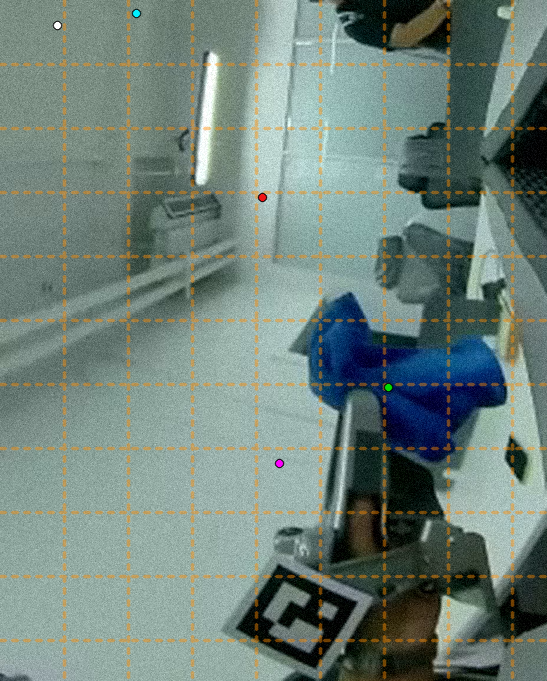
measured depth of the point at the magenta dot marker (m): 1.82
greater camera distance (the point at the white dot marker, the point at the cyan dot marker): point at the cyan dot marker
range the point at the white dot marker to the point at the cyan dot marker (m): 0.73
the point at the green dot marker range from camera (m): 0.28
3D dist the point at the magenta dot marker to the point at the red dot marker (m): 2.44
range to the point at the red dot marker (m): 3.30
